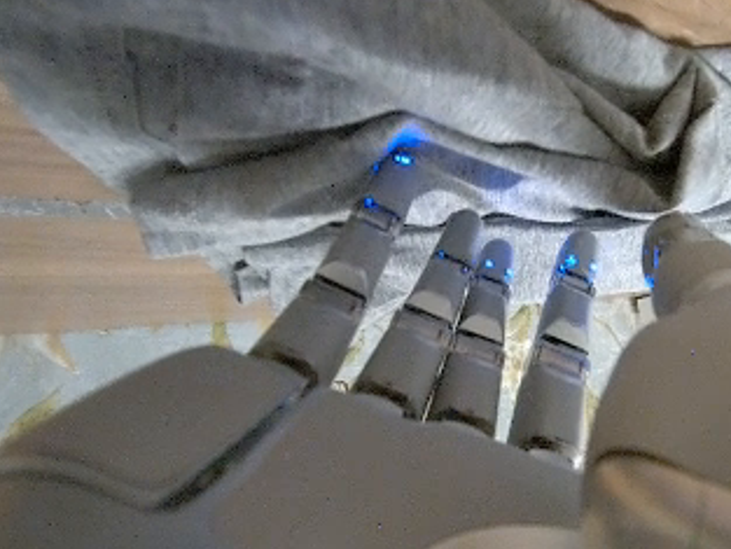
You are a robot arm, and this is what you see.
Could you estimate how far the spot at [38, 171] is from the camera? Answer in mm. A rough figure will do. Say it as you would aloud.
One hundred ninety-four millimetres
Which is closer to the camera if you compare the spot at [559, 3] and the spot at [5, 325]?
The spot at [559, 3]
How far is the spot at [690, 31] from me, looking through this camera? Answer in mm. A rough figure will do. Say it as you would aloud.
One hundred twenty-four millimetres
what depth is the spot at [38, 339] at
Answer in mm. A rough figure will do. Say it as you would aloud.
Four hundred forty-six millimetres
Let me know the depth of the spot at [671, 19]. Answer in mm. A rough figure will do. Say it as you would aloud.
One hundred twenty-two millimetres
